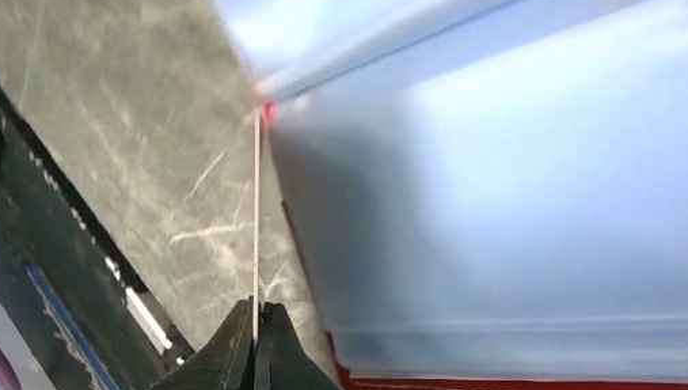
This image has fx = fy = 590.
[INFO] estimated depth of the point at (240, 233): 185mm
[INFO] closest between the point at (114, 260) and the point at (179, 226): the point at (179, 226)
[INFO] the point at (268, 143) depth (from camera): 168mm
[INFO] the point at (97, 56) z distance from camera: 207mm
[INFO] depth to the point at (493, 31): 118mm
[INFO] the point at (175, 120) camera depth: 190mm
